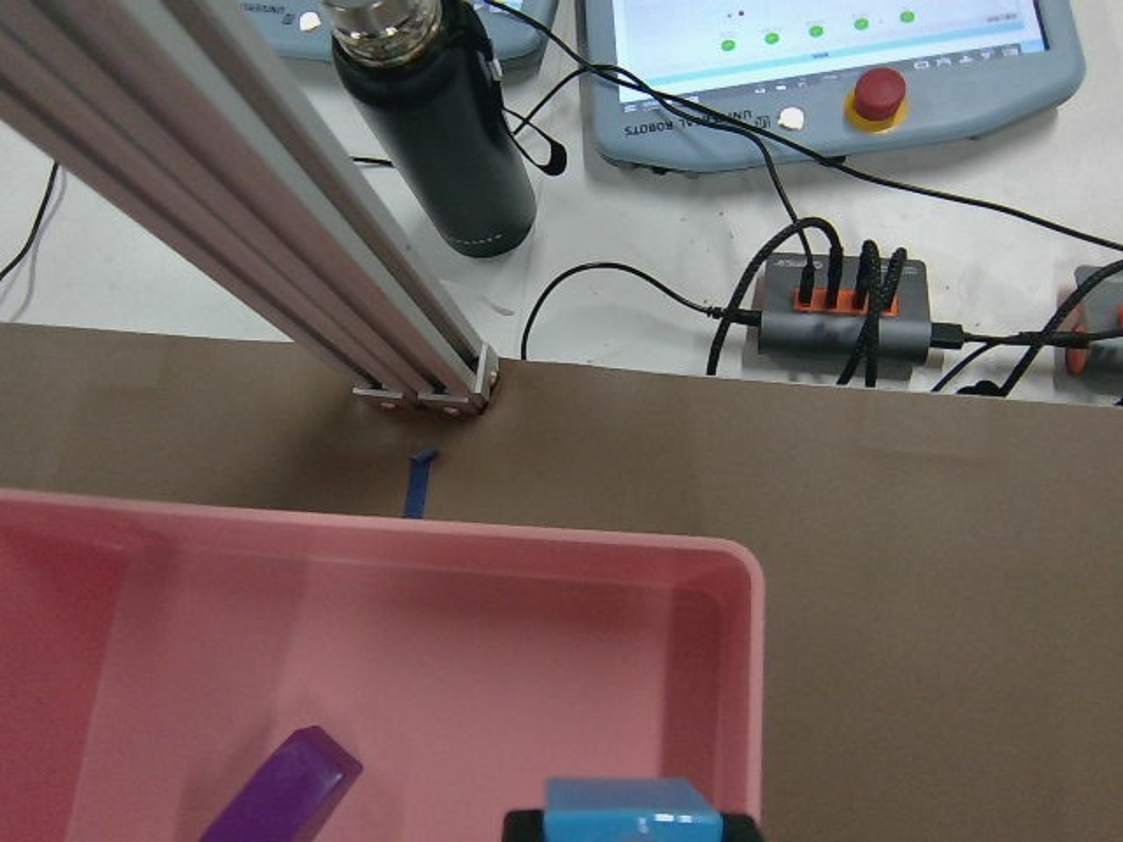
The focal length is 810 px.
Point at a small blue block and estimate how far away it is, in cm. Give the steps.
Location: (586, 807)
Opposite edges: (546, 810), (715, 810)
Size in pixels = 715 - 546 = 169 px
Physical size ~ 3.2 cm
Depth = focal length * physical size / size in pixels = 810 * 3.2 / 169 = 15.3 cm
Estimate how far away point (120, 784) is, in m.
0.39
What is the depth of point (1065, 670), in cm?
33.7
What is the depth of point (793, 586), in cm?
36.3
